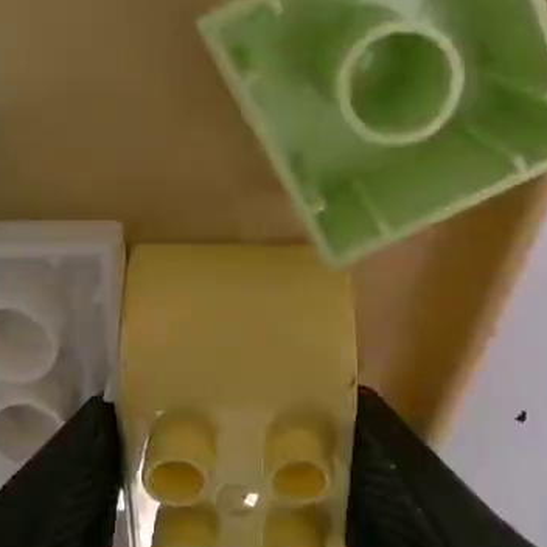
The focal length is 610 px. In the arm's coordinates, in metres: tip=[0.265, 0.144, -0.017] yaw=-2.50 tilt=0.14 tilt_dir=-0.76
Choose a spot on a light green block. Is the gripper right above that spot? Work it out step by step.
Light green block: at (393, 69)
Spot straight below the gripper: (232, 423)
Offset right in the image: about 0.020 m
Offset up in the image: about 0.055 m
Image right, in the arm's axes = (cos(yaw), sin(yaw)) = (cos(-2.50), sin(-2.50)) = (-0.801, -0.598)
Image up, in the arm's axes = (-sin(yaw), cos(yaw)) = (0.598, -0.801)
Move = offset right * image right + offset up * image up = 0.020 * (-0.801, -0.598) + 0.055 * (0.598, -0.801) = (0.017, -0.056) m
New position = tip + move = (0.265, 0.144) + (0.017, -0.056) = (0.282, 0.088) m
Distance to move = sqrt(0.017^2 + (-0.056)^2) = 0.059 m
Lined up (within 0.02 m)? 0.059 >= 0.02, so no
